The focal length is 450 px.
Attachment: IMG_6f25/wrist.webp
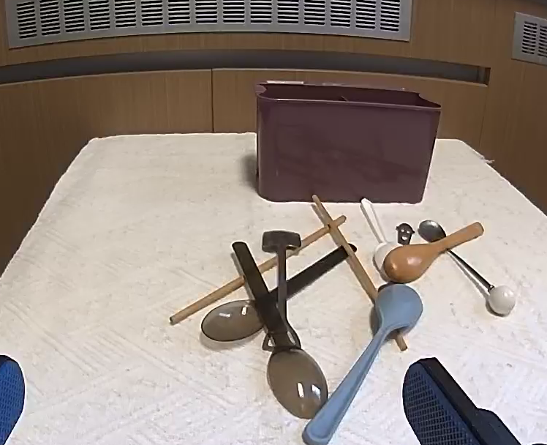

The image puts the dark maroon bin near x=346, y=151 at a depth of 435 mm.
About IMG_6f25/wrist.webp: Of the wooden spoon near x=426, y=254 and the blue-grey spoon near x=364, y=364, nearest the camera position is the blue-grey spoon.
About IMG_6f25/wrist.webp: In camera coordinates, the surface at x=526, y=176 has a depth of 740 mm.
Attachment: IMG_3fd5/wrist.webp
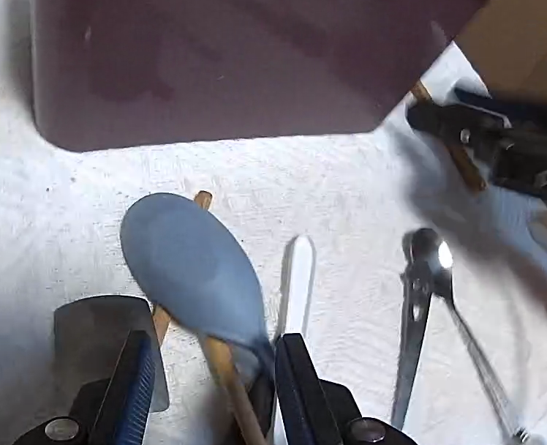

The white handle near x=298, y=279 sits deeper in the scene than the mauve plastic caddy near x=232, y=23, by 38 mm.
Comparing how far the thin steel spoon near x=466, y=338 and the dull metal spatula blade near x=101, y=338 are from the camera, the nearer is the dull metal spatula blade.
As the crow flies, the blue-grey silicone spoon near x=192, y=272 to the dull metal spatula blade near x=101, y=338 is 37 mm.
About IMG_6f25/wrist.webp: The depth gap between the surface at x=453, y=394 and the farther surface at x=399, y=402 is 147 mm.
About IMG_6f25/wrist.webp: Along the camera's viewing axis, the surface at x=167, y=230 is 394 mm out.
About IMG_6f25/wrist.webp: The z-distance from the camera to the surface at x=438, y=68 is 643 mm.
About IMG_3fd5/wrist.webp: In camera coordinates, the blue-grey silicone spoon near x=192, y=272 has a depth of 144 mm.
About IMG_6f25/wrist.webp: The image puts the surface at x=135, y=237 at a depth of 380 mm.
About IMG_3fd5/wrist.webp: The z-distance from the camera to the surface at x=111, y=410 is 82 mm.
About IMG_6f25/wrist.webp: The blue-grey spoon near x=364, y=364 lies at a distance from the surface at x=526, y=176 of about 661 mm.
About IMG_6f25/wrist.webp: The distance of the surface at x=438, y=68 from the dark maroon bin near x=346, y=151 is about 328 mm.
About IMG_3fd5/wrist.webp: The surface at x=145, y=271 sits 143 mm from the camera.
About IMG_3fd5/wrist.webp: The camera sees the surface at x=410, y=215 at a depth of 221 mm.
